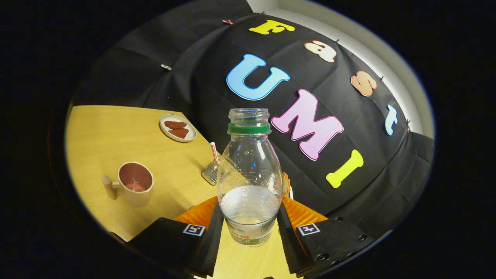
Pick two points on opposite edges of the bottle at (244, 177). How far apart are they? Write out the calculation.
Real span ≈ 5.4 cm
Opposite edges: (217, 177), (282, 177)
Apparent span = 282 − 217 = 65 px
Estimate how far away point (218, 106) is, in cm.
70.9
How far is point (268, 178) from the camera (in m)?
0.09
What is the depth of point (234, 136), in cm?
9.5
